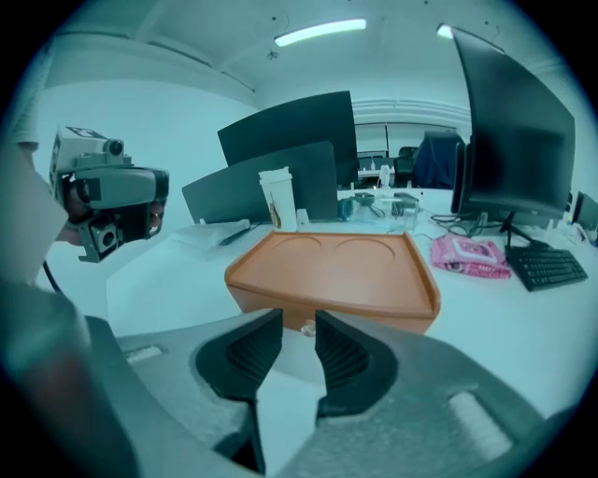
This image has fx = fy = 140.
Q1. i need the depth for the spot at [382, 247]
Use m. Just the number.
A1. 0.190

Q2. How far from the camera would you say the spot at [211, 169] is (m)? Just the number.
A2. 1.712

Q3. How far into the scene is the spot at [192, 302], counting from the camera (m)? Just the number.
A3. 0.241

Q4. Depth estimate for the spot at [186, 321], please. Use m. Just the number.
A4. 0.198

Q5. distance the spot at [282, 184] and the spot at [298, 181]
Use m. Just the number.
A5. 0.104

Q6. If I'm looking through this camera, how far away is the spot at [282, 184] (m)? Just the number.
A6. 0.359

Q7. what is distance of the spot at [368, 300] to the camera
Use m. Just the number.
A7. 0.127

